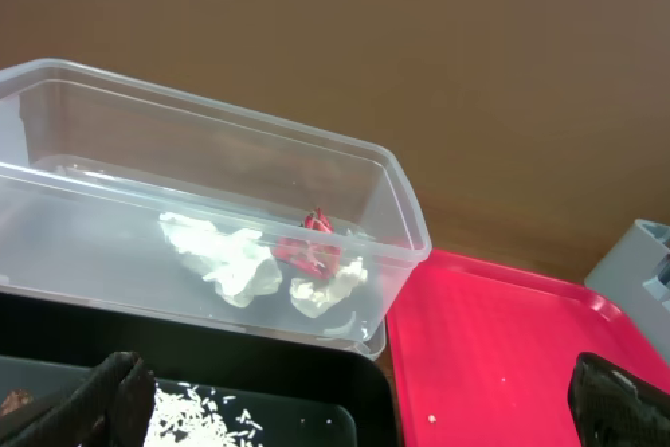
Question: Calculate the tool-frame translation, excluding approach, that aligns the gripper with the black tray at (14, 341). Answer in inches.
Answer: 7.6 in left, 3.7 in down

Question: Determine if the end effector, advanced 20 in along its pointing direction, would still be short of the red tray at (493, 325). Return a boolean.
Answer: False

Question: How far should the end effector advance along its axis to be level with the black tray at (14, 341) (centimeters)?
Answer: 11.4 cm

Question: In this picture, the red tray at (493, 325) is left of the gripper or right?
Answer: Right

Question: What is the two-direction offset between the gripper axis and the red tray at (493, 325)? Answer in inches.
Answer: 5.0 in right, 7.9 in down

